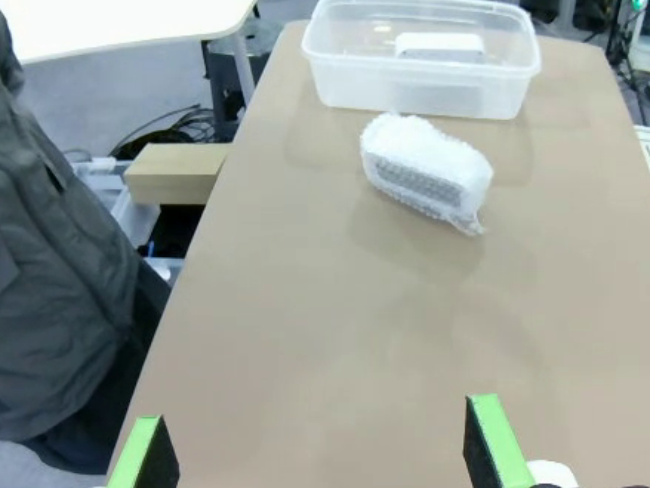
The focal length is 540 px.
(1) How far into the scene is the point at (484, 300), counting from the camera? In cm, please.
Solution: 55.5
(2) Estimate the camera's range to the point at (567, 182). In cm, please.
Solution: 65.8
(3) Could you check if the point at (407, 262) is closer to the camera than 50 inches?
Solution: yes
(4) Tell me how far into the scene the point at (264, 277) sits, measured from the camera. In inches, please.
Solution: 23.4
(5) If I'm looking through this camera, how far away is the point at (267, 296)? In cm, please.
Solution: 57.6
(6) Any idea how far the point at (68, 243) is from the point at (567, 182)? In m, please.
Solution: 0.626
